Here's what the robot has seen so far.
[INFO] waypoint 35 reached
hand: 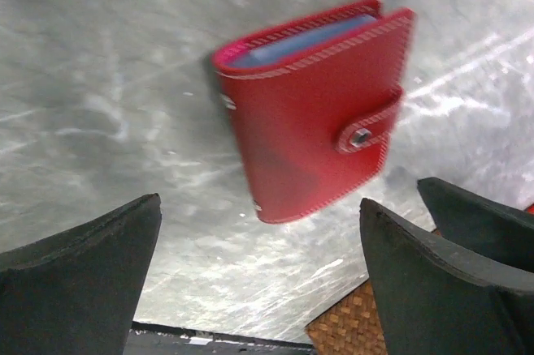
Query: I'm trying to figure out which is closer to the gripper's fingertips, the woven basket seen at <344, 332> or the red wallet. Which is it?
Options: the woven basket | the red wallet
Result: the red wallet
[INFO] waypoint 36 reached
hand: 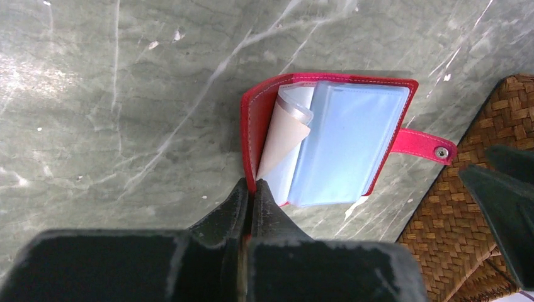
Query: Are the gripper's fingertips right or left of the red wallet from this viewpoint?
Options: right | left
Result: left
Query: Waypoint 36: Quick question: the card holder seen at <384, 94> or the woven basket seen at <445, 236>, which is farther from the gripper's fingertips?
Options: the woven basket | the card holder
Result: the woven basket
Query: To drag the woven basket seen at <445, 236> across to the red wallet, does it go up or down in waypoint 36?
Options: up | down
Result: up
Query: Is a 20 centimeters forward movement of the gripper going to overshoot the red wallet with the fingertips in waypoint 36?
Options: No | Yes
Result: Yes
